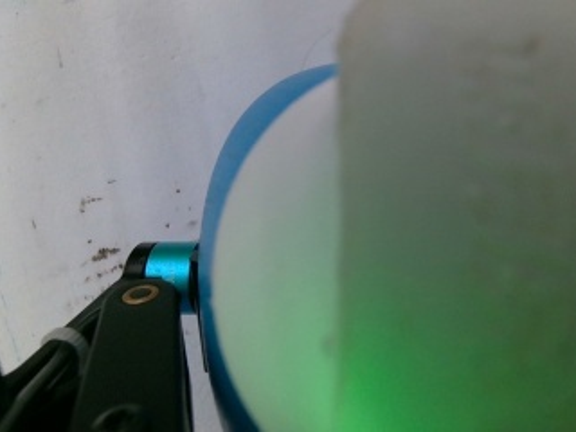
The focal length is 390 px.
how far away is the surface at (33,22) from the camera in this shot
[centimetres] 26.2 cm
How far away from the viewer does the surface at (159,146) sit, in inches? 9.6 in
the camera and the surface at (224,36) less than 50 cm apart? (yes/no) yes
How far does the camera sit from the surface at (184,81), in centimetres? 25.0 cm
